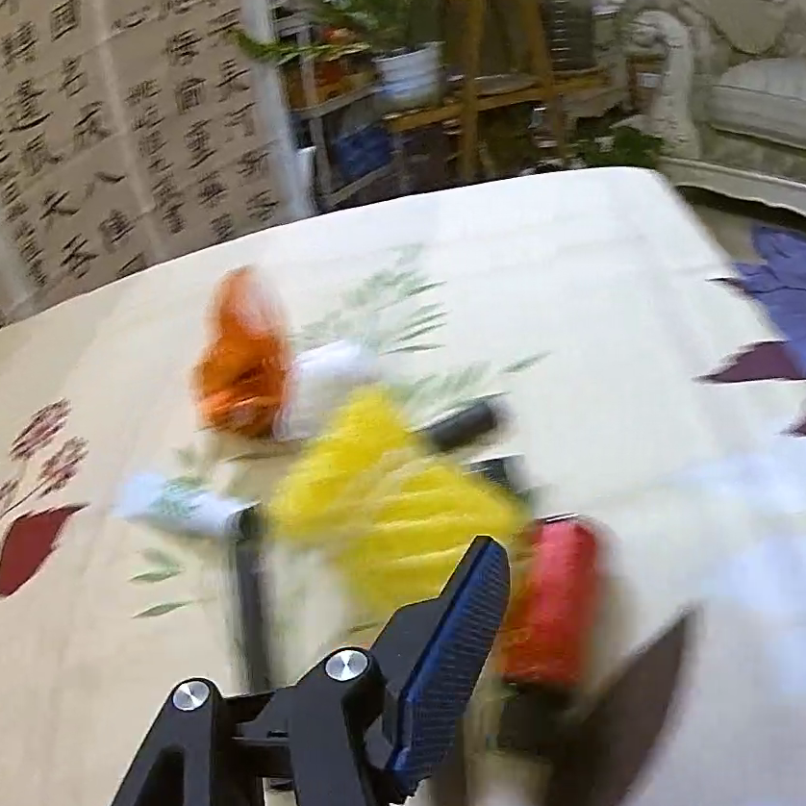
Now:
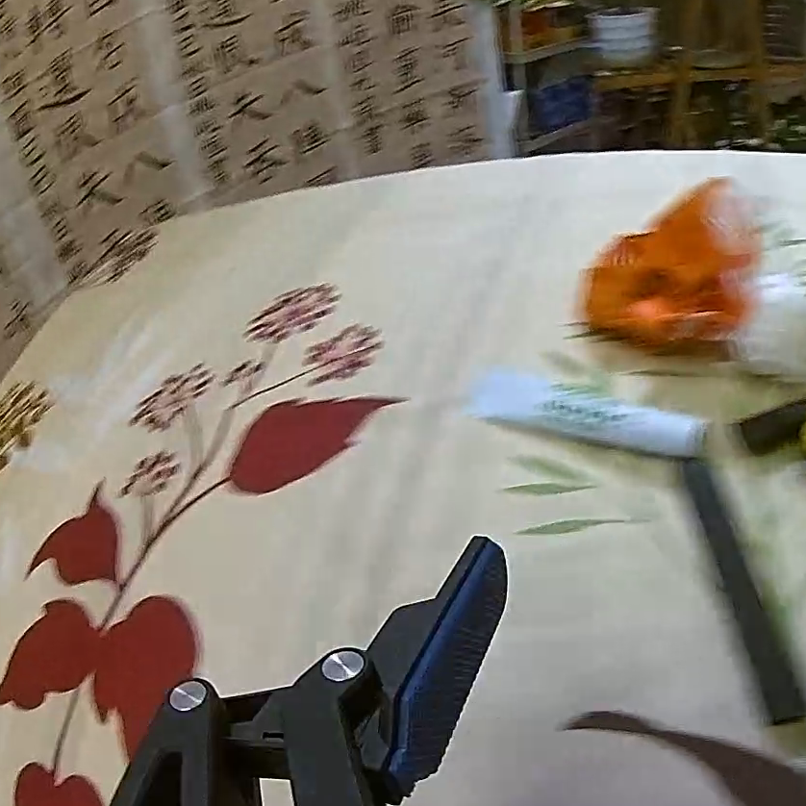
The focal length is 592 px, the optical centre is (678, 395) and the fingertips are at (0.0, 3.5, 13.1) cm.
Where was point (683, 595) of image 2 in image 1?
[223, 670]
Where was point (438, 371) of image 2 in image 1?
[112, 476]
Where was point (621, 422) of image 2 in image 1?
[193, 512]
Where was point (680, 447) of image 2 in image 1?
[220, 532]
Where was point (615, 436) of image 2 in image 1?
[188, 525]
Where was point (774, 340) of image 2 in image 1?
[309, 414]
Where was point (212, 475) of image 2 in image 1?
out of view
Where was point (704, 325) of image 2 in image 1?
[258, 410]
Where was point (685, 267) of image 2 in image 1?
[234, 357]
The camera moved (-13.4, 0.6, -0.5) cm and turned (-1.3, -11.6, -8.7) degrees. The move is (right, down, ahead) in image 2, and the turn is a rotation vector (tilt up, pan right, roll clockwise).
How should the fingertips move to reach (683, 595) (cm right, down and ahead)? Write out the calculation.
Same point in image 1: (223, 670)
Lens distortion: too large to triangulate
Estimated depth ≈ 17.1 cm
Right of the camera ≈ 0.2 cm
Down from the camera ≈ 6.0 cm
Offset = (right, down, depth) - fingertips = (0.2, 6.0, 17.1) - (0.0, 3.5, 13.1) = (0.2, 2.5, 4.0) cm
Would the fingertips close on that exact spot? no
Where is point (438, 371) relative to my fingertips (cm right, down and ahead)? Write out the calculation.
Same point in image 1: (112, 476)
Lens distortion: too large to triangulate
Estimated depth ≈ 24.3 cm
Right of the camera ≈ -10.5 cm
Down from the camera ≈ -1.0 cm
Offset = (right, down, depth) - fingertips = (-10.5, -1.0, 24.3) - (0.0, 3.5, 13.1) = (-10.5, -4.5, 11.2) cm
Would the fingertips close on that exact spot? no
